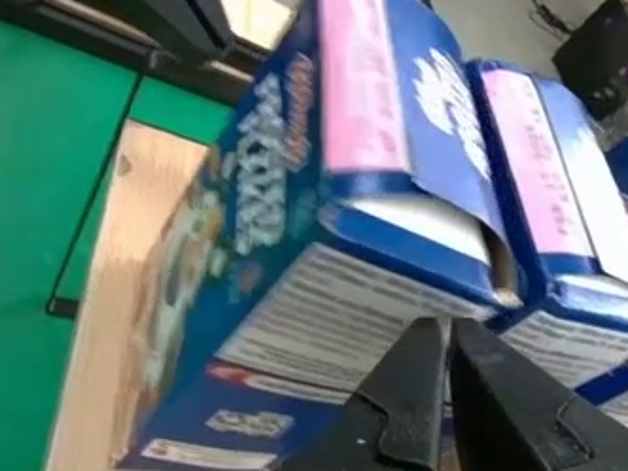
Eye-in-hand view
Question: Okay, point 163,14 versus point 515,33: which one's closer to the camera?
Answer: Point 163,14.

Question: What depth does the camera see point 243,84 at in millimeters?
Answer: 519 mm.

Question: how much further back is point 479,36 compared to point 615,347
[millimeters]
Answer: 2917 mm.

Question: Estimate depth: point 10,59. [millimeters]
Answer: 436 mm.

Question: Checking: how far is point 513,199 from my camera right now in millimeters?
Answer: 124 mm.

